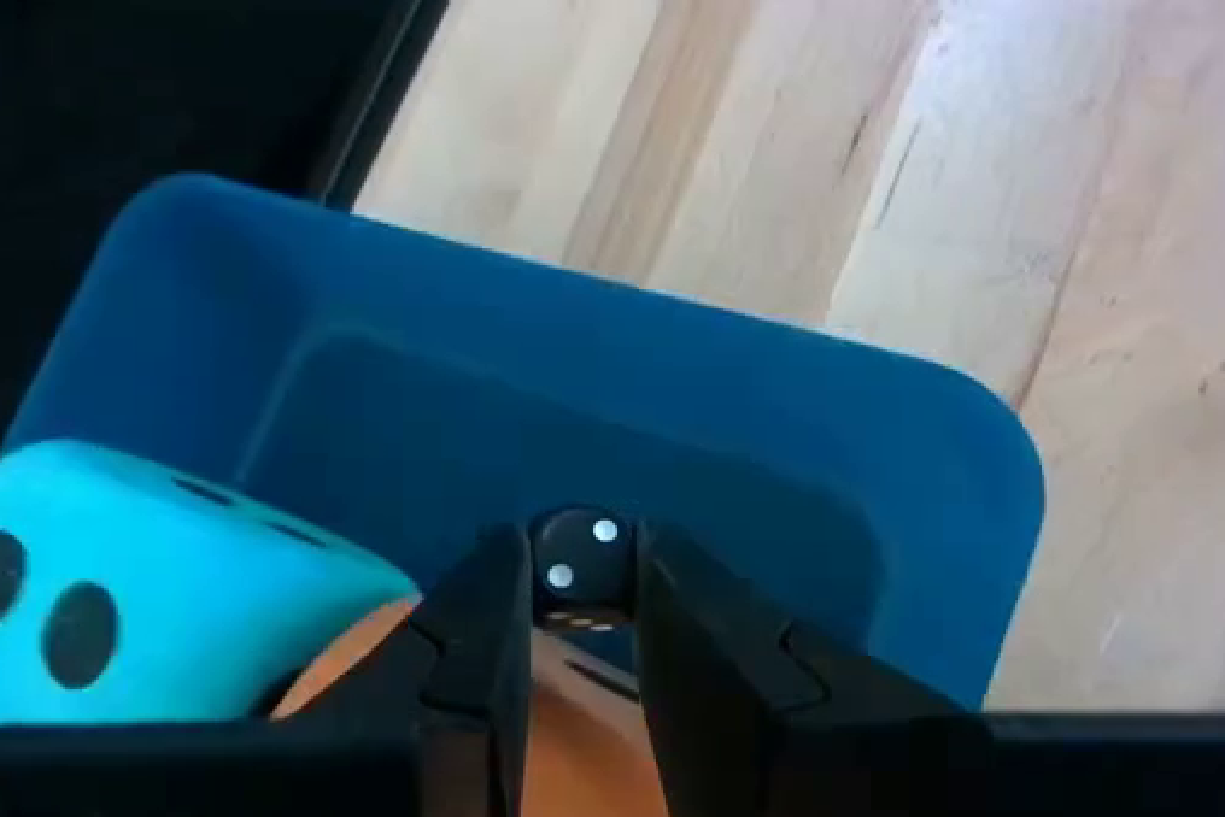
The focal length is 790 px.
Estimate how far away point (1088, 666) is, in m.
0.153
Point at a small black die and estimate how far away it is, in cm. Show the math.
Location: (584, 541)
Endpoints: (584, 507), (584, 627)
Apparent span = 627 - 507 = 120 px
True span: about 1.6 cm
Distance from the camera = focal length * true span / apparent span = 790 * 1.6 / 120 = 10.5 cm
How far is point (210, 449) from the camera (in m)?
0.215
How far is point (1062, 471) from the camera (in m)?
0.163
